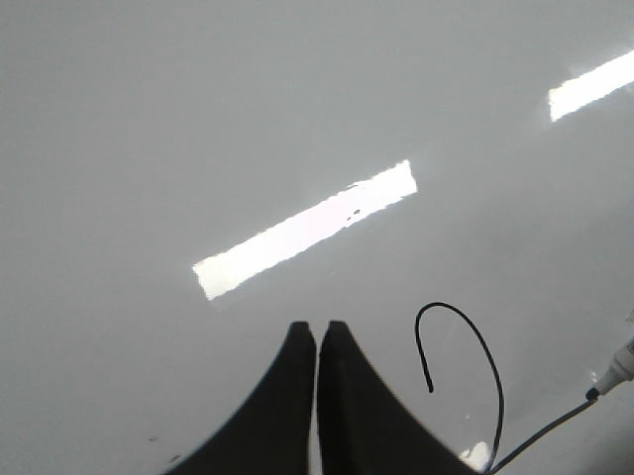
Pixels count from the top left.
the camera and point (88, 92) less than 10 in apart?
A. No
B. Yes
A
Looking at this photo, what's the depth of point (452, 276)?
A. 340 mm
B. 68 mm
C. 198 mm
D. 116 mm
A
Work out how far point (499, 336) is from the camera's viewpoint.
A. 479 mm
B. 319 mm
B
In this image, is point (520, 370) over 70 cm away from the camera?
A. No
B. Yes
A
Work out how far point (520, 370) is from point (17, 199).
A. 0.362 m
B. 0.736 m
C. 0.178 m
A
